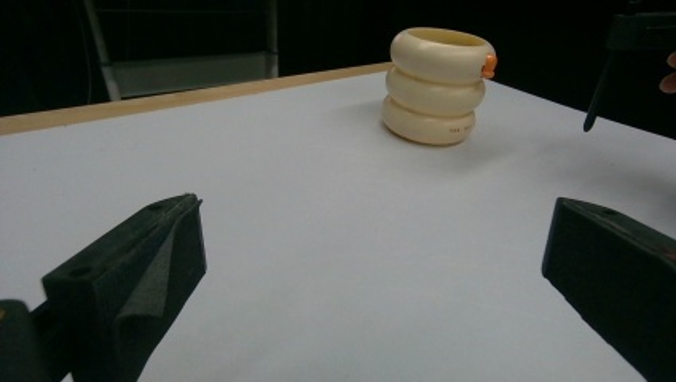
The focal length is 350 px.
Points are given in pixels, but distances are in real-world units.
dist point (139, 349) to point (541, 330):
20.3 centimeters
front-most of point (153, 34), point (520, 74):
point (520, 74)
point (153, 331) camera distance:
6.8 centimeters
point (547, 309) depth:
20.3 centimeters
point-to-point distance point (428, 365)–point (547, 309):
8.9 centimeters
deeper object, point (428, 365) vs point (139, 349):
point (428, 365)
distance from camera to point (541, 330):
19.1 centimeters
